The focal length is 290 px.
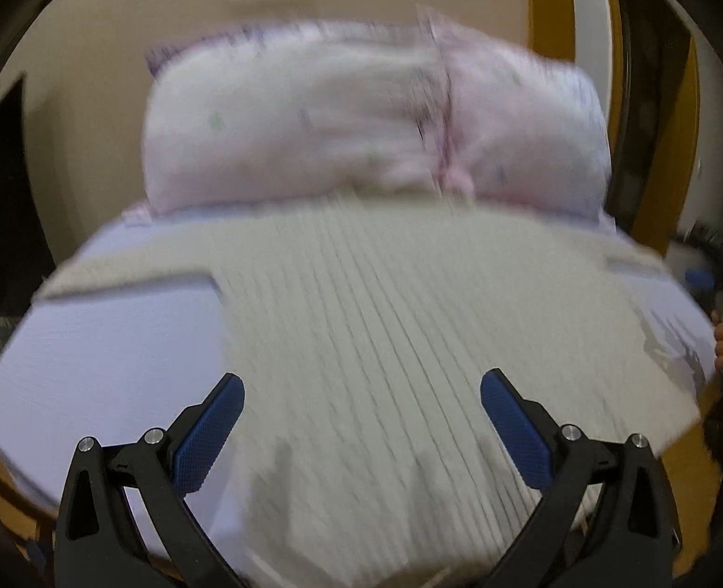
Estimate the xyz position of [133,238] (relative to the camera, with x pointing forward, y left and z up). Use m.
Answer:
(0.312, 0.332, 0.081)

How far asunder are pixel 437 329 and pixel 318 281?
0.388 ft

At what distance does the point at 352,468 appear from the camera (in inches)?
5.35

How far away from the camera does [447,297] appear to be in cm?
25.9

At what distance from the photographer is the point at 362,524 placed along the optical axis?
0.361ft

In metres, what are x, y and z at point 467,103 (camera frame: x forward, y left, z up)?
(0.375, -0.175, 0.318)

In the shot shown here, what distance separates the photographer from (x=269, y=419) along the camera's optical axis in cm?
15.6

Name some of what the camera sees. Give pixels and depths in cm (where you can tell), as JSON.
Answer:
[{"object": "pink-and-white printed pillow", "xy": [364, 115], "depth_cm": 33.5}, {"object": "lavender bed sheet", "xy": [109, 361]}, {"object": "pale grey ribbed garment", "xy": [364, 324], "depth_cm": 23.0}]

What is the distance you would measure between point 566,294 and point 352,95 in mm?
373

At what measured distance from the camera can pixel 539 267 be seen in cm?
31.5

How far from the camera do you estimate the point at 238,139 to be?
0.308 metres

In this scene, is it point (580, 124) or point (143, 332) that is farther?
point (580, 124)

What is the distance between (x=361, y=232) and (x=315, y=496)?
0.921 feet

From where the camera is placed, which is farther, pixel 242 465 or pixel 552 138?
pixel 552 138

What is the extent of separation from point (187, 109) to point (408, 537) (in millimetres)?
496

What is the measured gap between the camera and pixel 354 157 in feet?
1.158

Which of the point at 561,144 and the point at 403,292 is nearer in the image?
the point at 403,292

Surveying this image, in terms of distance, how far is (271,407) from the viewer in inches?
6.43
